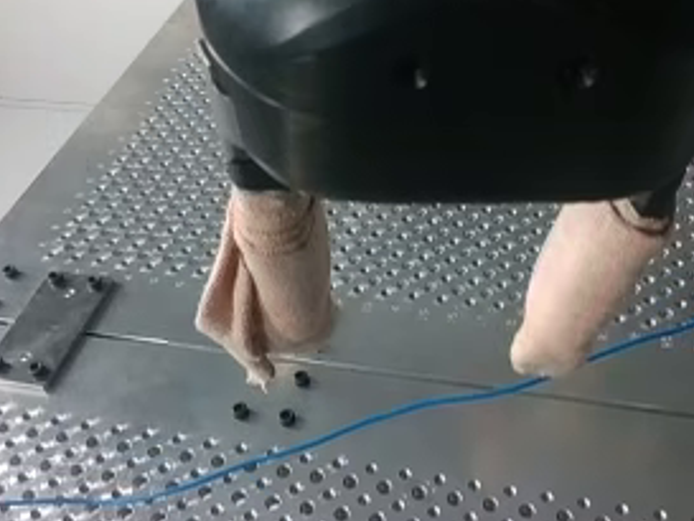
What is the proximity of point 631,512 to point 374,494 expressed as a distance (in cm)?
14.1

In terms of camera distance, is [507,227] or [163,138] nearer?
[507,227]

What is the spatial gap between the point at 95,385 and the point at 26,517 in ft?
0.30

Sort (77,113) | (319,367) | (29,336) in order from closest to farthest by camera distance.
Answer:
(319,367)
(29,336)
(77,113)

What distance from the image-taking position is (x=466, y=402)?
47.1 centimetres

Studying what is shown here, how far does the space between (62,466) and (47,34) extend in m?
1.64

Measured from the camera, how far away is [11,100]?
6.690 ft

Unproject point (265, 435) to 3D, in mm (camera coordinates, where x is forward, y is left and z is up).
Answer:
(468, 49, -106)

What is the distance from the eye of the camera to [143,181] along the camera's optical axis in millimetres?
663

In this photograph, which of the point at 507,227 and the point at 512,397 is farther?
the point at 507,227

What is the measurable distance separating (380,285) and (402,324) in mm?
40

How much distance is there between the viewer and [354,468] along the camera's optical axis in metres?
0.45

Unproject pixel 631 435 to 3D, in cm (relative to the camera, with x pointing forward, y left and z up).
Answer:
(44.3, -16.7, -10.3)

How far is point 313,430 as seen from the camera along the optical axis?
1.535ft

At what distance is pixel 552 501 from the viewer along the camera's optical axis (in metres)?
0.42

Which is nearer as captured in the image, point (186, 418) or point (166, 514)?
point (166, 514)

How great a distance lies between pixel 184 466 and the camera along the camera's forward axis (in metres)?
0.46

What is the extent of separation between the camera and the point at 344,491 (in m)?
0.43

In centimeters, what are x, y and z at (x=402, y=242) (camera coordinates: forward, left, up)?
(58.0, -4.2, 1.3)

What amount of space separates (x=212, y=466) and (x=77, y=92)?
1.73 m

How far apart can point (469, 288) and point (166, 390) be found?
0.21 metres

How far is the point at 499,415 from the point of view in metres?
0.46

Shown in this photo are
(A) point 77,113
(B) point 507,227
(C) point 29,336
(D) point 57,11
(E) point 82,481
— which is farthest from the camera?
(A) point 77,113
